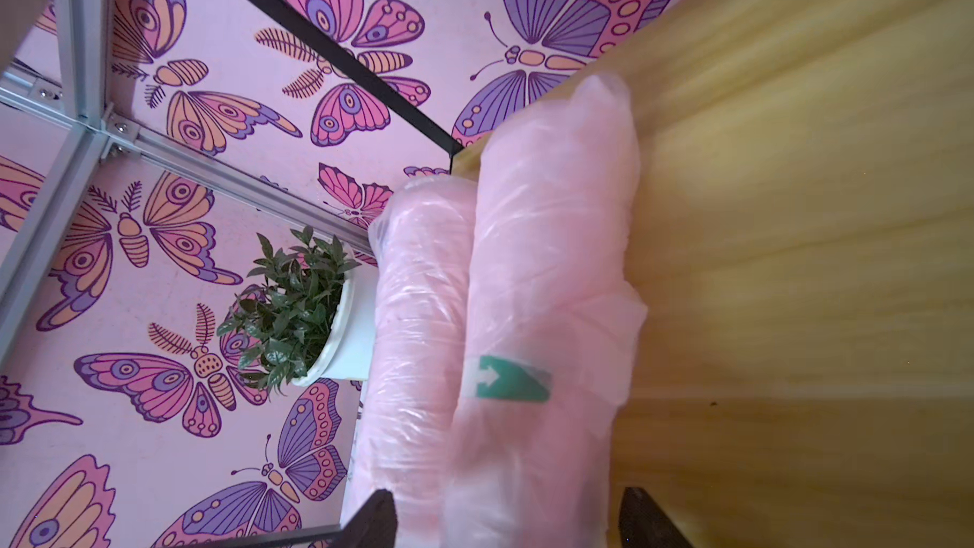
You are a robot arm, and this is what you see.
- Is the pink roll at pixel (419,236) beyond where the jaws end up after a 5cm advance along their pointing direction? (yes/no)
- yes
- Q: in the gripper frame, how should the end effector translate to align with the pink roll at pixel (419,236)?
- Go 3.7cm left and 4.4cm up.
